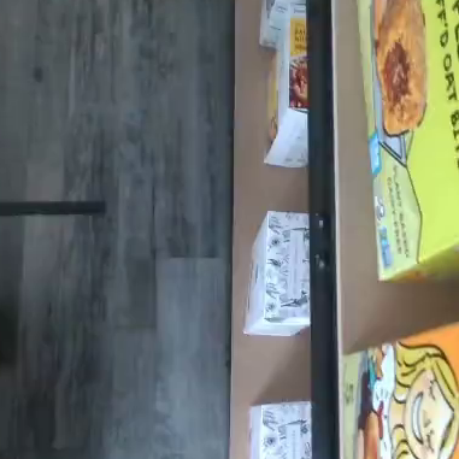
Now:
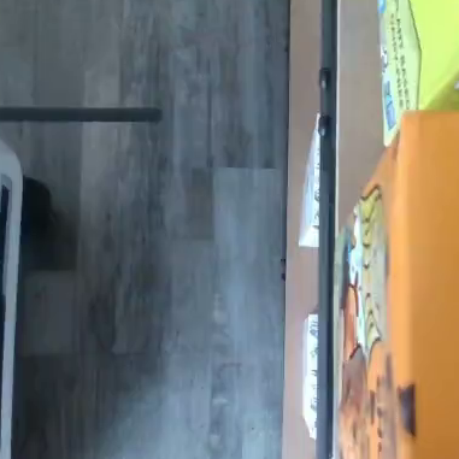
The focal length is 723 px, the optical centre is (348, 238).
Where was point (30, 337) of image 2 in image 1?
out of view
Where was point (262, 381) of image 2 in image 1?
out of view
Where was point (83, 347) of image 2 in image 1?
[21, 444]
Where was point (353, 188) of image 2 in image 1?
[353, 314]
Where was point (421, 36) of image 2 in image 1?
[422, 204]
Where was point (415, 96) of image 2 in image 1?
[415, 249]
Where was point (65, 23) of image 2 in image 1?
[9, 119]
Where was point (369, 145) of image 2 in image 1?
[366, 279]
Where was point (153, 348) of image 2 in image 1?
[94, 443]
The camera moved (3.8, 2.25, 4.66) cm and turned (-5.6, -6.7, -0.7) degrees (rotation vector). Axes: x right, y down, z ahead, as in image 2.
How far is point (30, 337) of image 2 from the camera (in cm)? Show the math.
In image 1: out of view, so can't triangulate
Estimated depth ≈ 93.9 cm
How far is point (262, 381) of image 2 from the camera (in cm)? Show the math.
In image 1: out of view, so can't triangulate
Estimated depth ≈ 96.3 cm
